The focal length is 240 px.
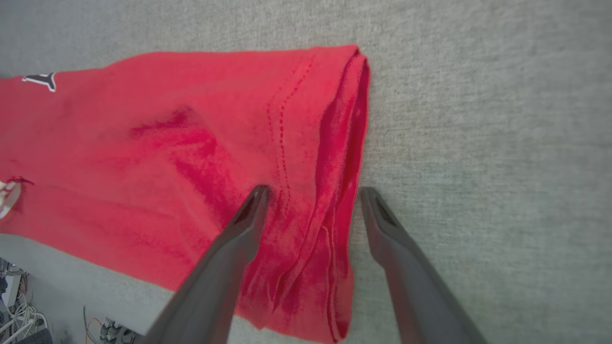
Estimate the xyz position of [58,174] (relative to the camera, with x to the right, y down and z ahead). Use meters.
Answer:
(-0.191, 0.003, 0.175)

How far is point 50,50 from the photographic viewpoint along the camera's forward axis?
0.188 metres

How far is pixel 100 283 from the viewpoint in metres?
0.196

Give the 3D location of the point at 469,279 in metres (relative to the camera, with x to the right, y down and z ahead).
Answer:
(0.062, 0.041, 0.087)

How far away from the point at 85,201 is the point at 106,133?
6.9 centimetres

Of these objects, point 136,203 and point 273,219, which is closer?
point 273,219

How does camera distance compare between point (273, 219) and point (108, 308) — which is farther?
point (108, 308)

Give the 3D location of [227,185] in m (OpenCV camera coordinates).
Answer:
(-0.039, 0.007, 0.121)

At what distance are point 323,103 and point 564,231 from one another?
92mm

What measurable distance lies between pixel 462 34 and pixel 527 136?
0.137 feet

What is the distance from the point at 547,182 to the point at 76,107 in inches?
10.15

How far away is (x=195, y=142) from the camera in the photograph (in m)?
0.124

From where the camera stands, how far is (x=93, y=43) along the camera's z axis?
0.161 metres

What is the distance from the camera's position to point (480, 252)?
8.4 centimetres

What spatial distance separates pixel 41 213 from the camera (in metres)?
0.206

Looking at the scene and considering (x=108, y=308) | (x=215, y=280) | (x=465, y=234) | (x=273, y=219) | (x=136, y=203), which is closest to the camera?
(x=215, y=280)

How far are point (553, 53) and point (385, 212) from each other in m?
0.076

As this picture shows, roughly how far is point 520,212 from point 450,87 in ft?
0.164

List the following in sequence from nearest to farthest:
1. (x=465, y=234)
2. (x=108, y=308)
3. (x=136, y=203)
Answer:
(x=465, y=234)
(x=136, y=203)
(x=108, y=308)

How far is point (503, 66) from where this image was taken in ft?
0.252

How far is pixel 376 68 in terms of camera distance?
0.300 ft

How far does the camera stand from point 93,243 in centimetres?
17.5
